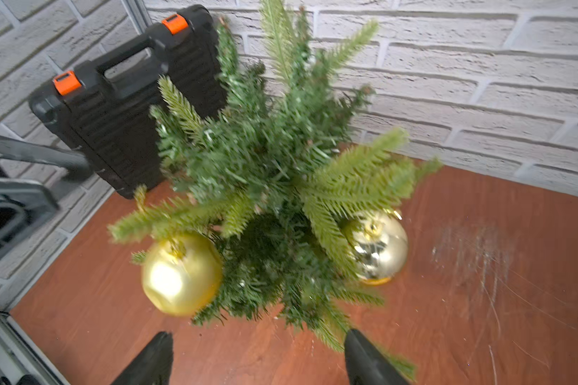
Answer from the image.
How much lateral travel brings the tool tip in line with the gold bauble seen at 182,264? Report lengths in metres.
0.051m to the left, approximately.
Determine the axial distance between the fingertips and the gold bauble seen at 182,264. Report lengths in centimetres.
It's 5.9cm.
